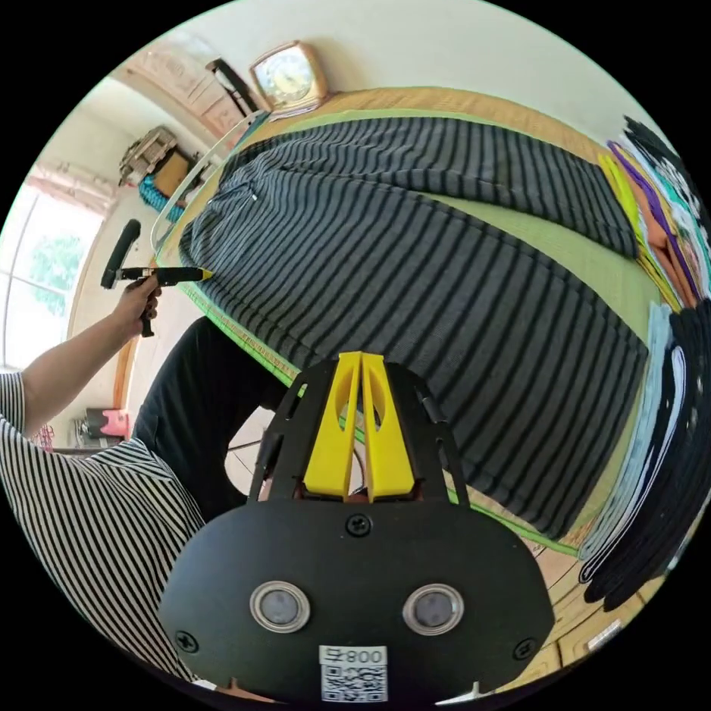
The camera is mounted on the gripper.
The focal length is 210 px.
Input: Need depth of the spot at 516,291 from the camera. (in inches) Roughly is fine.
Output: 8
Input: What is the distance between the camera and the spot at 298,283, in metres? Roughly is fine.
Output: 0.28
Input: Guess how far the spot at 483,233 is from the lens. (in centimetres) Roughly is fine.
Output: 21
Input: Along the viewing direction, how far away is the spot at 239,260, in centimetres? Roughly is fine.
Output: 34
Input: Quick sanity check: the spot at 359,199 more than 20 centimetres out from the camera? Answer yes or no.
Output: yes
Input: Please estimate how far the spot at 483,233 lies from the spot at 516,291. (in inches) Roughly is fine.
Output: 3
